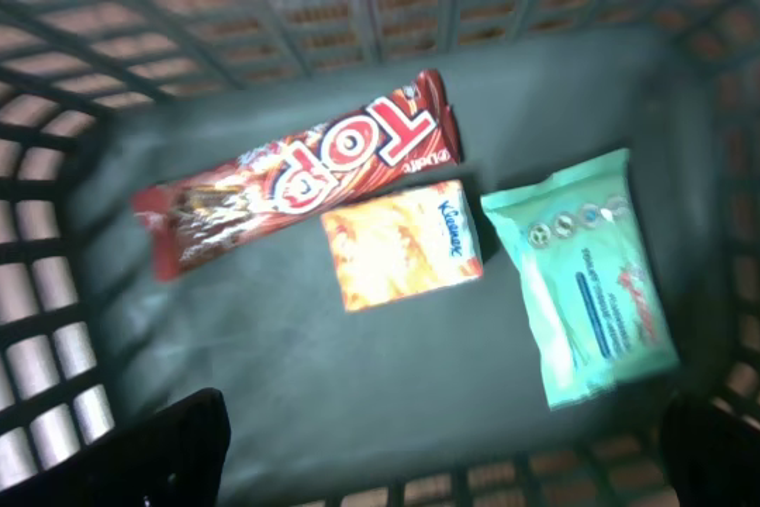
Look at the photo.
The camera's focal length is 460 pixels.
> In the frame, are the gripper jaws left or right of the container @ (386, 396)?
right
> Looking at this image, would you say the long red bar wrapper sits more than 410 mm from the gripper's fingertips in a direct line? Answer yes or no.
No.
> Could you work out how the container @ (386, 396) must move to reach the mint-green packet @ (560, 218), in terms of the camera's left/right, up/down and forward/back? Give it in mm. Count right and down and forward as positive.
[+96, -101, -22]
